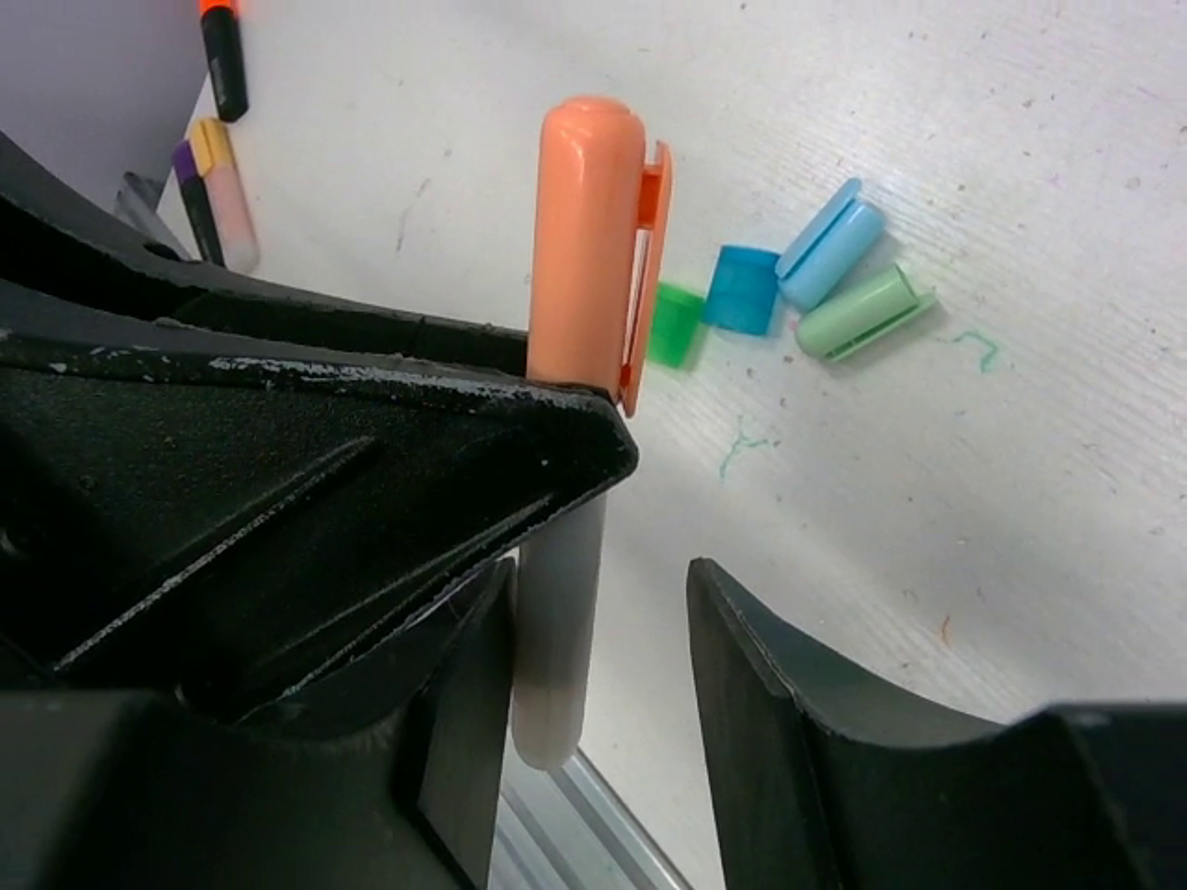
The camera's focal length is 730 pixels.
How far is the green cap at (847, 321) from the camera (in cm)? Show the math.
True size ~ 3.8 cm
Opposite edges: (803, 348), (909, 286)
Size in pixels = sqrt((909 - 803)**2 + (348 - 286)**2) = 123 px
Depth = focal length * true size / size in pixels = 730 * 3.8 / 123 = 22.6 cm
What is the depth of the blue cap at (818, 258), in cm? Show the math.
True size ~ 3.9 cm
Opposite edges: (785, 296), (866, 204)
Size in pixels = sqrt((866 - 785)**2 + (296 - 204)**2) = 123 px
Depth = focal length * true size / size in pixels = 730 * 3.9 / 123 = 23.1 cm
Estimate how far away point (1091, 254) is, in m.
0.221
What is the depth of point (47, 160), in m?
0.524
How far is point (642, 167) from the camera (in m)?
0.096
